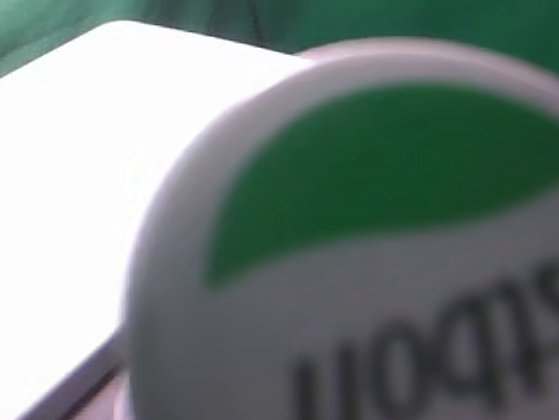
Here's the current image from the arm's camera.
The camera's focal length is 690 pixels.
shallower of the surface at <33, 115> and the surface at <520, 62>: The surface at <33, 115>.
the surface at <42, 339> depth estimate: 308 millimetres.
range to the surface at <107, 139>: 435 millimetres.
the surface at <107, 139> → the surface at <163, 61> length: 107 millimetres.
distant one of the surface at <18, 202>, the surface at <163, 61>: The surface at <163, 61>.
